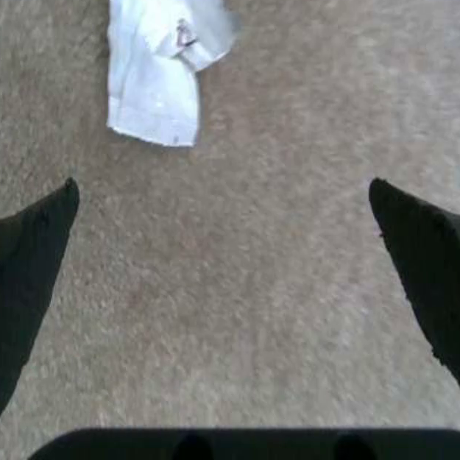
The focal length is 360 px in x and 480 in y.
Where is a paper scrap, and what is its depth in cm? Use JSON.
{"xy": [160, 78], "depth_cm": 17.7}
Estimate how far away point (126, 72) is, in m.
0.17
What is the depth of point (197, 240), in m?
0.20
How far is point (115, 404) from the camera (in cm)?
19.9
